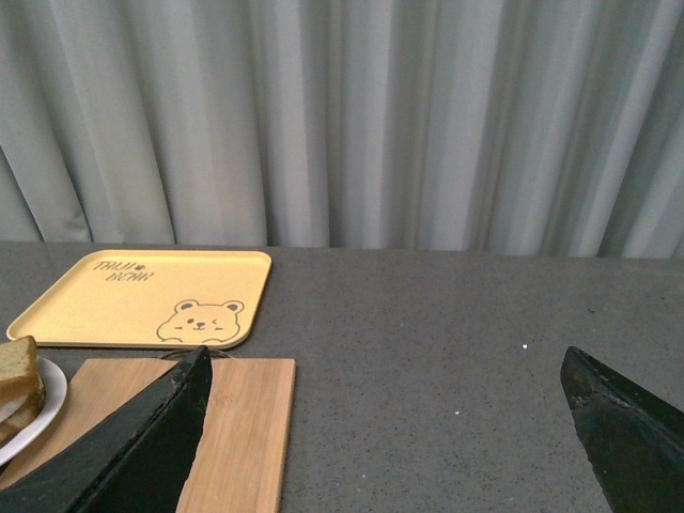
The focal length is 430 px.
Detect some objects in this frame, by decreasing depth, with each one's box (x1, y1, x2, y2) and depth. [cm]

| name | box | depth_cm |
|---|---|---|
| gray curtain | [0, 0, 684, 258] | 62.9 |
| yellow bear tray | [6, 250, 271, 348] | 60.7 |
| white plate | [0, 357, 67, 466] | 45.3 |
| sandwich | [0, 336, 46, 447] | 39.8 |
| wooden cutting board | [0, 358, 295, 513] | 36.6 |

